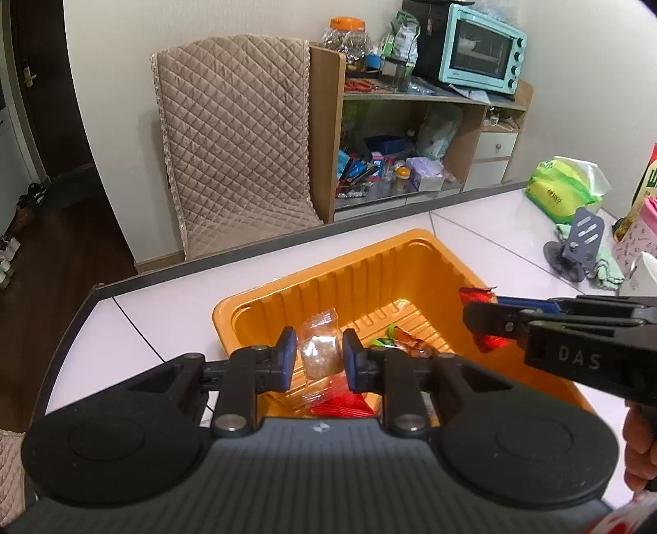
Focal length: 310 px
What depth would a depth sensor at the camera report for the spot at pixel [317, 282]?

about 24.7 centimeters

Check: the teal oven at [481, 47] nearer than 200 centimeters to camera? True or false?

true

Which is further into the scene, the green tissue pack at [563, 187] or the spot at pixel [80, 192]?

the spot at pixel [80, 192]

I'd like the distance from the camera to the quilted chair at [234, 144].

about 81.3 centimeters

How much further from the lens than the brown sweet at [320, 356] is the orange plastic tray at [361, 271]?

about 11.7 centimeters

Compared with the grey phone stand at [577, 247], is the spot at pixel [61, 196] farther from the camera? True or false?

true

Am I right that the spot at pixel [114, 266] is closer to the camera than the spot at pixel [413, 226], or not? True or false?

false

